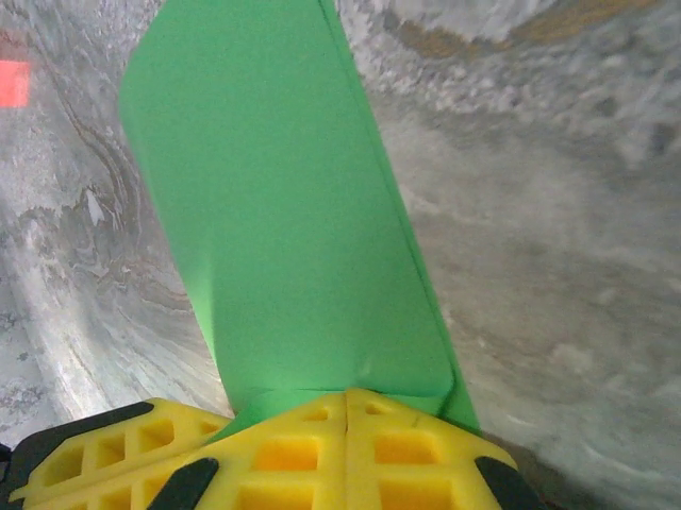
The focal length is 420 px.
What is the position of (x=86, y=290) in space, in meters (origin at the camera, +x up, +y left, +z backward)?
(-0.022, 0.161, -0.259)

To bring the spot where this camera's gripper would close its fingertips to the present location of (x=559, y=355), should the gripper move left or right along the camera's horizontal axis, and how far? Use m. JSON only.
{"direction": "right", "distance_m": 0.031}

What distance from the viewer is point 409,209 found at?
7.2cm

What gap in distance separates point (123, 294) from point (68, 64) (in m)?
0.11

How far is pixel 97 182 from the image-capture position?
189 mm

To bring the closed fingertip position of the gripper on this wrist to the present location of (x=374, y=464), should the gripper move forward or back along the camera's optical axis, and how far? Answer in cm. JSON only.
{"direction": "back", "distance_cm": 3.2}

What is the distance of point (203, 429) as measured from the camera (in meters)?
0.13

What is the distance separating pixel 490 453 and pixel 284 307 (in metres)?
0.06

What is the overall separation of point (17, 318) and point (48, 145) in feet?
1.67

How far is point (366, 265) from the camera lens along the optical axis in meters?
0.08

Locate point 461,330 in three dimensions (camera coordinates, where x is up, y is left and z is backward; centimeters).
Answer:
(-1.3, -2.0, -7.1)

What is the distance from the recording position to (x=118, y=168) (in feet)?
0.54

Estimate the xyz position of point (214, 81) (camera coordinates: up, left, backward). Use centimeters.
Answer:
(4.3, 3.1, -10.1)

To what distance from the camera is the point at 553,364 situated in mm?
61

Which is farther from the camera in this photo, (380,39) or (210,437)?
(210,437)

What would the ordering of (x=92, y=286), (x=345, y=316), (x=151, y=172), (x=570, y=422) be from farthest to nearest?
(x=92, y=286)
(x=151, y=172)
(x=345, y=316)
(x=570, y=422)

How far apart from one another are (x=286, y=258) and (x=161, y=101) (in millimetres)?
67

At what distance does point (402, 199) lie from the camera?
72mm

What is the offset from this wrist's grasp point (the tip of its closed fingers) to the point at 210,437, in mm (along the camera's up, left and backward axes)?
(-19, 40, -30)

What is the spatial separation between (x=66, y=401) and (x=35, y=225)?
0.26m

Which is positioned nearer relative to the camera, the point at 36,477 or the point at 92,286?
the point at 36,477

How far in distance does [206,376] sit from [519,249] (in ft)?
0.43

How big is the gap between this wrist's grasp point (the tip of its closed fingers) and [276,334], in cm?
3.0

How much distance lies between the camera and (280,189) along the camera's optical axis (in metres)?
0.09

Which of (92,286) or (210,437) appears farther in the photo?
(92,286)

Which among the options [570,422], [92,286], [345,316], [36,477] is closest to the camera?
[570,422]

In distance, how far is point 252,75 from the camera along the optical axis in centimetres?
9.0
